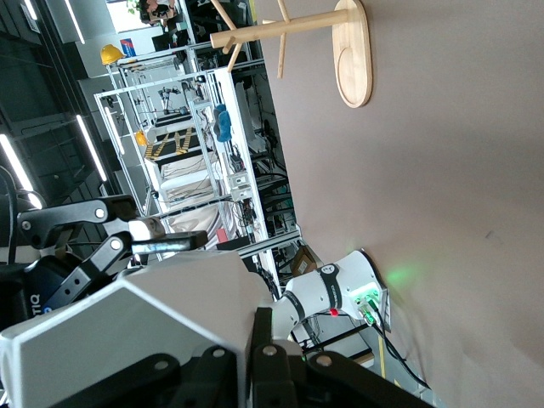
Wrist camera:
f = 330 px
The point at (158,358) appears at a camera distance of 11 centimeters.
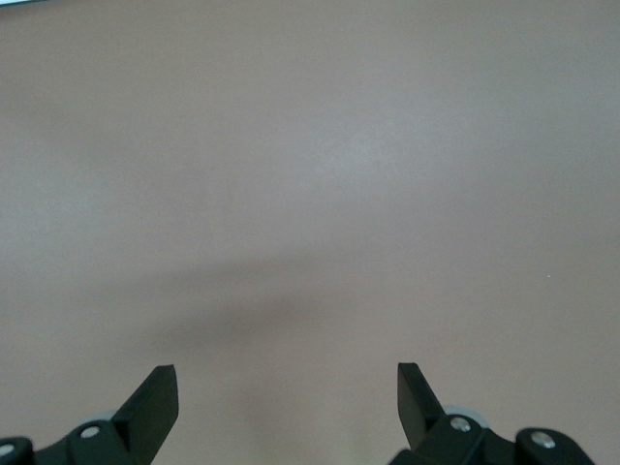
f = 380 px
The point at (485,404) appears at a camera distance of 68 centimeters.
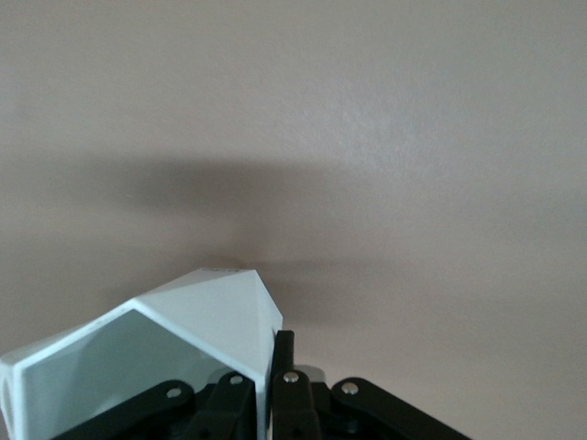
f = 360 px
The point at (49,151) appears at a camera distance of 22 centimeters.
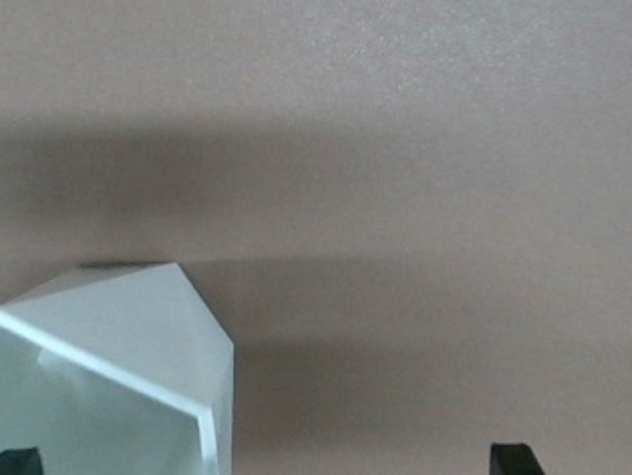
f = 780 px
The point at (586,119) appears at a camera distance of 24 centimeters.
